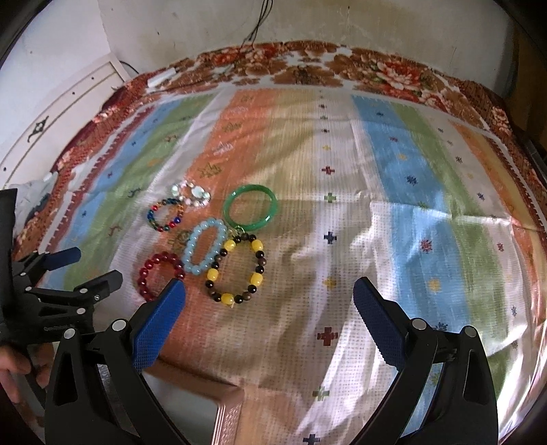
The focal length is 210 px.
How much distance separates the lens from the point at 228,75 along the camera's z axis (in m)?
0.594

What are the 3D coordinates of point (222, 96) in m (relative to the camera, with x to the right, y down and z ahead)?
(-0.139, -0.354, 0.494)

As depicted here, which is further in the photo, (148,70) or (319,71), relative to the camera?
(148,70)

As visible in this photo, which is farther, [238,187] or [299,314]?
[238,187]

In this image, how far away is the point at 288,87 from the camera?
0.495m

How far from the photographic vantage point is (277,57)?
2.017 ft

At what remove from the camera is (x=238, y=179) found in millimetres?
307

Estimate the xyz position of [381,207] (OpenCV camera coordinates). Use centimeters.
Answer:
(14.2, -2.3, 25.0)

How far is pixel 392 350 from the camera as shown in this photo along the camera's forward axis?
0.063m

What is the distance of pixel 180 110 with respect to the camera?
0.483 metres

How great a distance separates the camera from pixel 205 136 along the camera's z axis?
38.8 cm

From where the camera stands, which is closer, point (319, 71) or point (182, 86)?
point (319, 71)

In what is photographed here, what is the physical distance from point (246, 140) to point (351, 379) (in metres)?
0.390

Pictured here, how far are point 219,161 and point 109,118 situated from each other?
0.678 meters

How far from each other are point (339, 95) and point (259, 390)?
0.610m

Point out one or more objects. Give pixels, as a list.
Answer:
- red bracelet [161, 276]
- metal tin [178, 407]
- white headboard panel [51, 123]
- yellow-and-brown bracelet [236, 270]

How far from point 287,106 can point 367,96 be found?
0.828 ft

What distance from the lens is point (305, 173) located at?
0.984 ft
